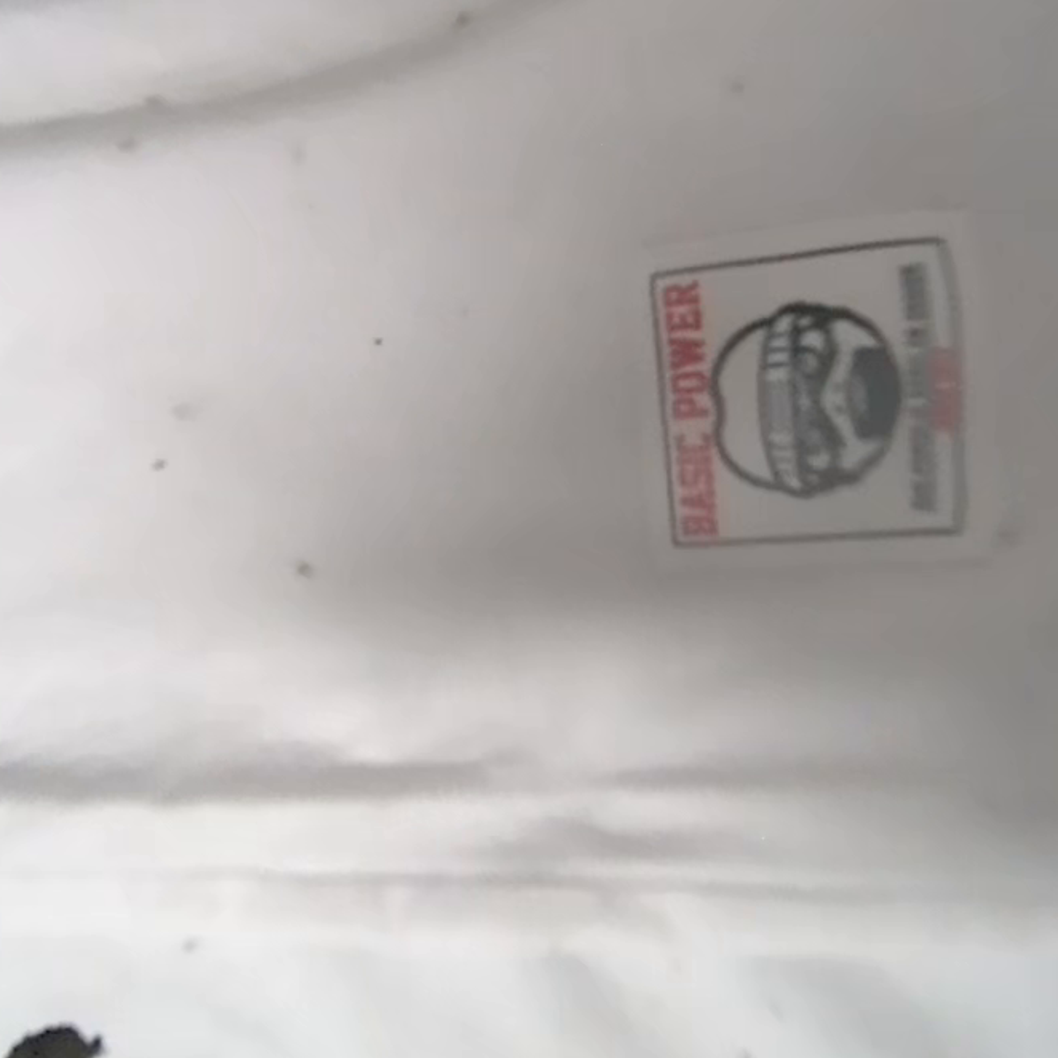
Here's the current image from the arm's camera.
<question>Not the length, the width: how wide is the small sewn label at [807, 346]? Give it in centimetres.</question>
<answer>3.8 cm</answer>
